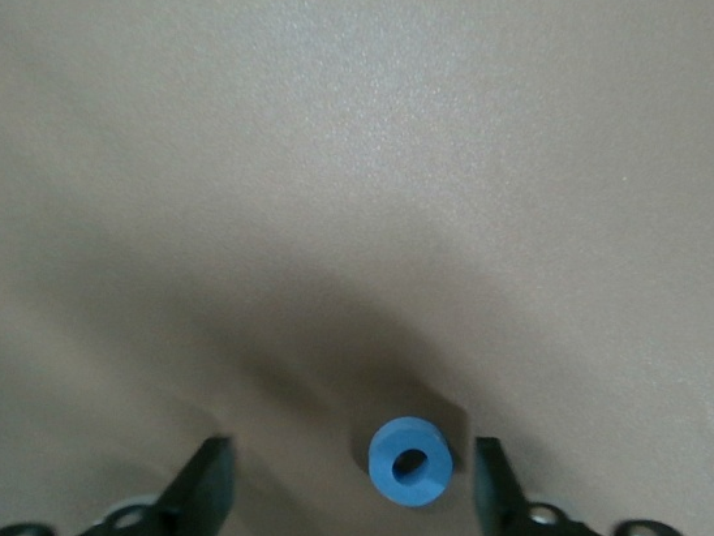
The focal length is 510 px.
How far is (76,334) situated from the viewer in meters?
0.151

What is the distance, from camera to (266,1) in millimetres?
139

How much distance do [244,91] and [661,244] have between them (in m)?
0.130

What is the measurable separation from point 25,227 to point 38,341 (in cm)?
3.3

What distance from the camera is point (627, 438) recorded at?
153 mm

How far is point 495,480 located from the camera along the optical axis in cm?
12.6

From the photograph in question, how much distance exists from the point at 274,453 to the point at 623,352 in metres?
0.111

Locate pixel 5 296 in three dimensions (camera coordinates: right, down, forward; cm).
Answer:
(-10.1, 0.8, 15.0)

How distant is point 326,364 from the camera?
0.151 metres

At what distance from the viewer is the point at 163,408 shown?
0.154 meters

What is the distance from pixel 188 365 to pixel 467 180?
0.098 metres

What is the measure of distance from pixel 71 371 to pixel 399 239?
0.341 feet

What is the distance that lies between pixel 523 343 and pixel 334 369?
0.188 ft

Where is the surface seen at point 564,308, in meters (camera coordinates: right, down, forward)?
(0.063, 0.012, 0.149)

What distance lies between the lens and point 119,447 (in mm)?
155

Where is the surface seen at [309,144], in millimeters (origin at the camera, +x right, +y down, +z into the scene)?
(-13, -35, 144)

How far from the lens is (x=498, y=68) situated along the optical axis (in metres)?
0.141

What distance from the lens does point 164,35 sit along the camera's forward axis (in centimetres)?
14.1
